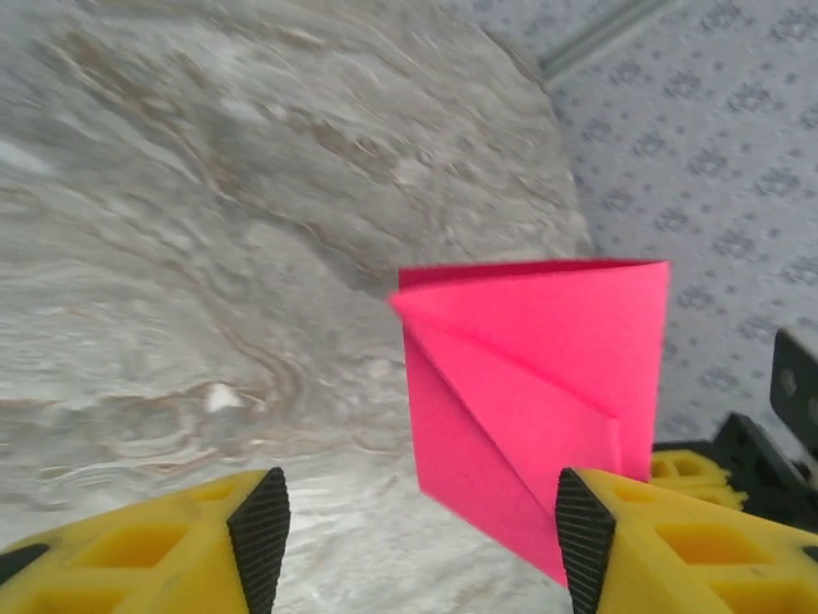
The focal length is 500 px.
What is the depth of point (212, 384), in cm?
32.0
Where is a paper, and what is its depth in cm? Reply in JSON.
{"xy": [534, 357], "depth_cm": 17.9}
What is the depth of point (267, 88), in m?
0.406
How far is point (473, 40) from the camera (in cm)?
65.4
